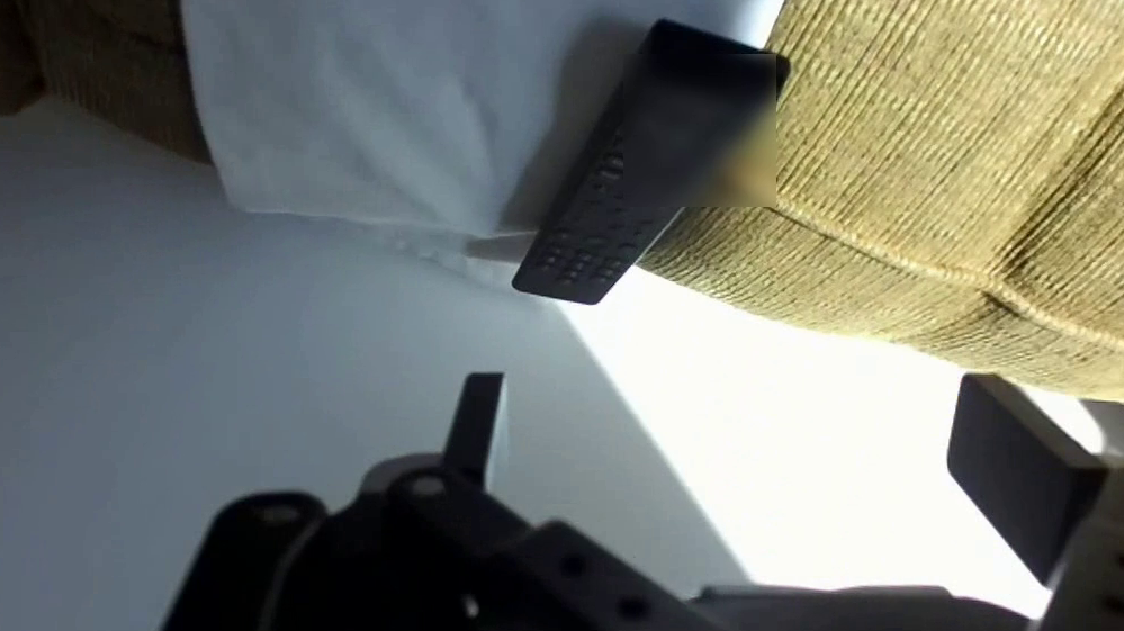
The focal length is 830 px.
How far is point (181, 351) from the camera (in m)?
0.435
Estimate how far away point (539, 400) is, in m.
0.468
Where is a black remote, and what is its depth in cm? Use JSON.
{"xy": [693, 97], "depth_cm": 25.9}
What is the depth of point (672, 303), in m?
0.494
